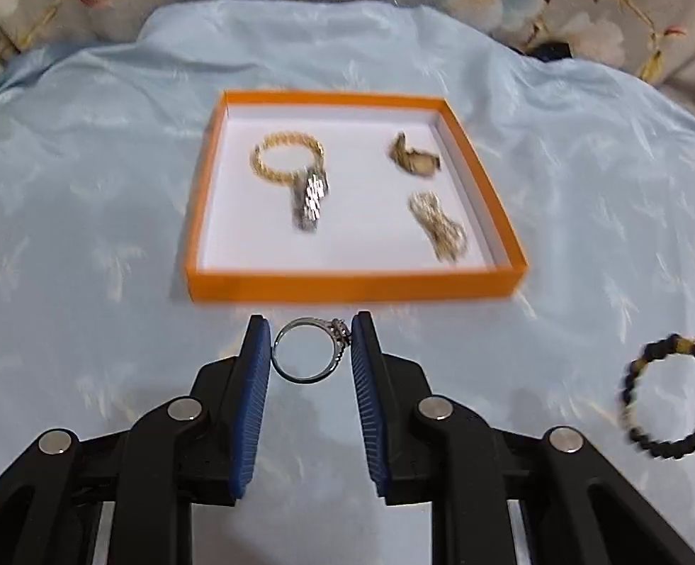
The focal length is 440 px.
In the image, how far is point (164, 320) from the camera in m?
0.237

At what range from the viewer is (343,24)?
1.293 feet

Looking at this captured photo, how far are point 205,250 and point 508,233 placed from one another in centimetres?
20.2

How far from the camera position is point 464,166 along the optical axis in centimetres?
34.0

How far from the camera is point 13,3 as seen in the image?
30.4 centimetres

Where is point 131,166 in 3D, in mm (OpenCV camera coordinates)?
(-175, -90, 312)

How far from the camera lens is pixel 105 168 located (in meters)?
0.307

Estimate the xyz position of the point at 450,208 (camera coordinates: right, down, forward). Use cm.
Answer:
(8.1, -5.6, 32.7)

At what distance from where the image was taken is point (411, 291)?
257 millimetres

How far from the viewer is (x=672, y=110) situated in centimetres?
48.9

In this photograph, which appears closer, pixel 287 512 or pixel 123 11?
pixel 287 512

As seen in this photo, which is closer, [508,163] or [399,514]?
[399,514]

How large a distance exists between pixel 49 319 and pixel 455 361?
0.799ft

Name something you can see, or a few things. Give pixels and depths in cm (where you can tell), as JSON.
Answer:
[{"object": "orange tray", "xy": [351, 286], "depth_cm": 24.7}, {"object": "gold ring", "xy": [415, 161]}, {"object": "silver ring", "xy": [309, 350]}, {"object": "gold chain bracelet", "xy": [287, 161]}, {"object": "silver watch band", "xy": [310, 200]}]

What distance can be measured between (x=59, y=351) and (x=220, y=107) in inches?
9.30

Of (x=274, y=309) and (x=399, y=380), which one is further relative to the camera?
(x=274, y=309)

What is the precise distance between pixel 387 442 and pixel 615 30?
2.133ft

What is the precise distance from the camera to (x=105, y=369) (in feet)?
0.689
